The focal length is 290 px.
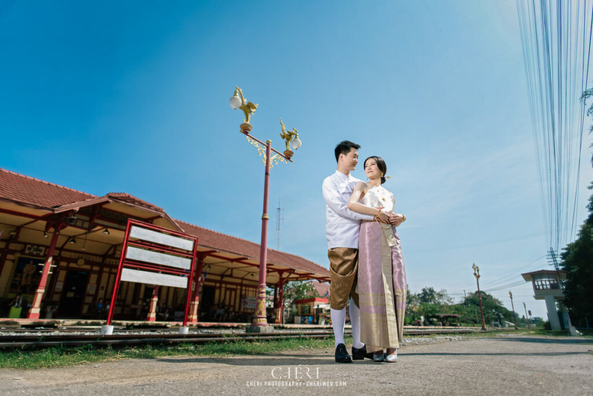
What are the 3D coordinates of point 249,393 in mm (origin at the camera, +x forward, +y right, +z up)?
(1310, -209, -878)

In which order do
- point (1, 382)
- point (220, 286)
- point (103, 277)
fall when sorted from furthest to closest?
1. point (220, 286)
2. point (103, 277)
3. point (1, 382)

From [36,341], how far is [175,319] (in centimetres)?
1330

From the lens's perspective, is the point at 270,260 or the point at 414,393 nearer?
the point at 414,393

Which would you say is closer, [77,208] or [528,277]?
[77,208]

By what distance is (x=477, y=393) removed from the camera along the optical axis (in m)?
1.21

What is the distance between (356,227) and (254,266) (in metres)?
13.8

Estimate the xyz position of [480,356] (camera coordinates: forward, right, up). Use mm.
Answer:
(2857, 1808, -1558)

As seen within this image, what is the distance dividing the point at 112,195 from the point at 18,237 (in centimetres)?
506

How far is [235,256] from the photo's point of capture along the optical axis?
43.2 ft

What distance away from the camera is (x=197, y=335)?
4.82 metres

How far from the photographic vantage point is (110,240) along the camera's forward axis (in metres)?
13.3

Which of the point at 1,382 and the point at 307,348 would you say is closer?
the point at 1,382

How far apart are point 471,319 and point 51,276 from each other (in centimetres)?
6718

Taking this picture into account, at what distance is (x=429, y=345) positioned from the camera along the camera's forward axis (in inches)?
208

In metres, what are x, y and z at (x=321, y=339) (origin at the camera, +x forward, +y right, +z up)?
(5.82, 0.50, -2.82)

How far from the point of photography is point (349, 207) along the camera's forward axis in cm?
278

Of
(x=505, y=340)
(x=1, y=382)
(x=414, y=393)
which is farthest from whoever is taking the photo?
(x=505, y=340)

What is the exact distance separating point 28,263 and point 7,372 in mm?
13562

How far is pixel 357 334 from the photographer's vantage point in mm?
2693

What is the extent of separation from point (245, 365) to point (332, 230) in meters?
1.38

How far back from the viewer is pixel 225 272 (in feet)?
59.5

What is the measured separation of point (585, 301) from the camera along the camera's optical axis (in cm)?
2209
